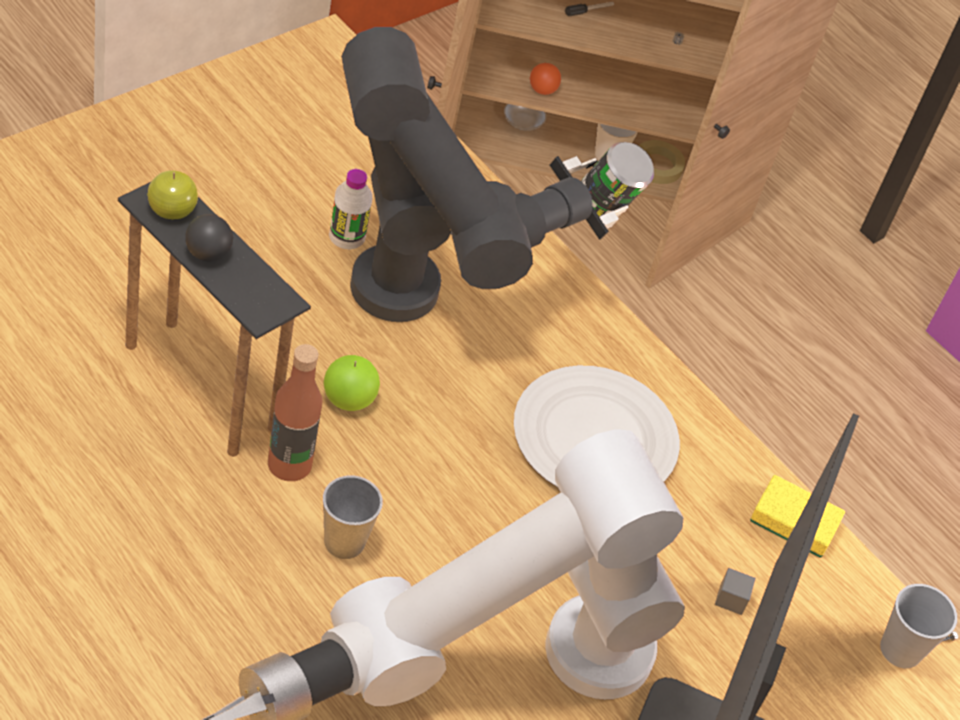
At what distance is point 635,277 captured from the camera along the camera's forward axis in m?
3.915

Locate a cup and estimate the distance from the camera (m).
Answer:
(917, 625), 2.459 m

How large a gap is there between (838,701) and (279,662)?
742 mm

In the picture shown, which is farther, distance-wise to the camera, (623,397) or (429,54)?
(429,54)

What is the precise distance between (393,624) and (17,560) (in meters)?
0.497

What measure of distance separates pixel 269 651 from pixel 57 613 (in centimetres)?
26.3

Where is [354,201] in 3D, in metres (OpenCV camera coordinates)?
(-0.181, -0.228, 2.685)

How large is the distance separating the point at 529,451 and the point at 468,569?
0.434 m

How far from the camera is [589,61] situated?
4.040 meters

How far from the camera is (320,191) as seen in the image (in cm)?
282.1

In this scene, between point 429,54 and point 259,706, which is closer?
point 259,706

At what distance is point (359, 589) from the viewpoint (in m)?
2.230

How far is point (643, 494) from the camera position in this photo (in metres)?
2.025

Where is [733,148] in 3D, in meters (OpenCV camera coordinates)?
(0.506, -0.422, 3.718)

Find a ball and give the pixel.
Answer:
(209,237)

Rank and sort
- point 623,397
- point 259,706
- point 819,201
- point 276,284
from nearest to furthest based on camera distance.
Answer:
1. point 259,706
2. point 276,284
3. point 623,397
4. point 819,201

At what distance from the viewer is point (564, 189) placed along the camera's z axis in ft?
8.354

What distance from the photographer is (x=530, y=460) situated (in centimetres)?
253.9

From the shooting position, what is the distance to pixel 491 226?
2435 millimetres
